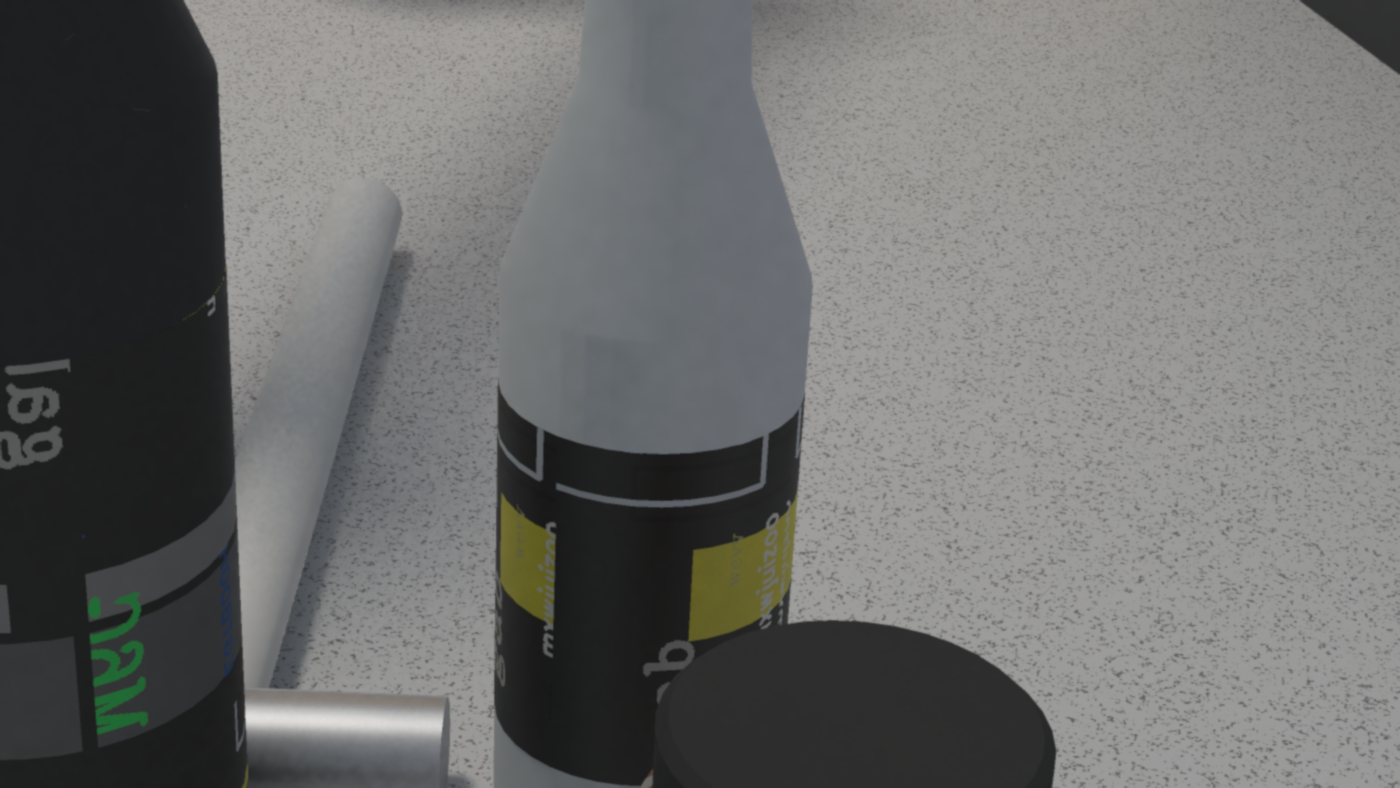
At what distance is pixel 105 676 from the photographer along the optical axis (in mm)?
430

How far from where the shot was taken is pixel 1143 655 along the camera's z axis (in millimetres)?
616

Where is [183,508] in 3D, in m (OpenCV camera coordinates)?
(-0.090, 0.020, 0.430)

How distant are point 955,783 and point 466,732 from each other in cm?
22.9

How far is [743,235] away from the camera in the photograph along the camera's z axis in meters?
0.45

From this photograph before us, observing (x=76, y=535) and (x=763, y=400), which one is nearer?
(x=76, y=535)

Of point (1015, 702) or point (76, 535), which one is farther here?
point (76, 535)

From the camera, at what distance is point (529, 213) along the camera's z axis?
0.46m

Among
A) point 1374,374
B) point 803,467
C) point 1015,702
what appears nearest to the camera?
point 1015,702

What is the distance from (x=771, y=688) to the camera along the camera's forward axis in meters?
0.38

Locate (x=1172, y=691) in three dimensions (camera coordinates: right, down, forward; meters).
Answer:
(0.116, 0.073, 0.602)

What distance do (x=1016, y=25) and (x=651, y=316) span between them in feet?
2.14

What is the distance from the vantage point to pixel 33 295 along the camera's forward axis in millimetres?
394

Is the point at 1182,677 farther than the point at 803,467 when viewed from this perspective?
No

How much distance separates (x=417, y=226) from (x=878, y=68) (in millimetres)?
250

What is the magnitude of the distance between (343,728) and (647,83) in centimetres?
17.0

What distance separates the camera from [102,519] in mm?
417

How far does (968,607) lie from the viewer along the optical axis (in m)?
0.63

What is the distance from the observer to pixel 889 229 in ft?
2.80

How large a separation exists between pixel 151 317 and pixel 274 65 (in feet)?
1.90

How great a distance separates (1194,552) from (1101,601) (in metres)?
0.04

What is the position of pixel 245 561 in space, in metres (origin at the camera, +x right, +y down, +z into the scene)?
(-0.108, 0.040, 0.587)

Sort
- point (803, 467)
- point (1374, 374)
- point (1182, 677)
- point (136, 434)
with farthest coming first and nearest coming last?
point (1374, 374)
point (803, 467)
point (1182, 677)
point (136, 434)
